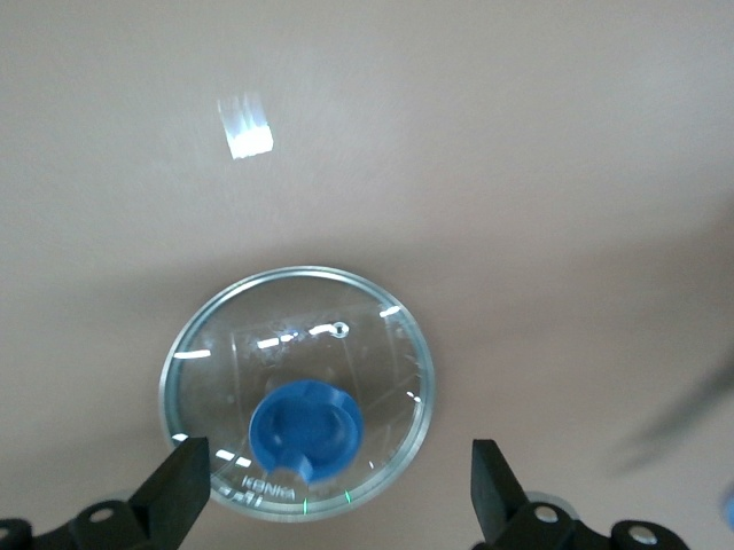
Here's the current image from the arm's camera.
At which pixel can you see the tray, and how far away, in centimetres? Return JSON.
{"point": null, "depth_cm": null}
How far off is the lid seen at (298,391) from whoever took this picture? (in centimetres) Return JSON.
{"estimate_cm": 25.3}
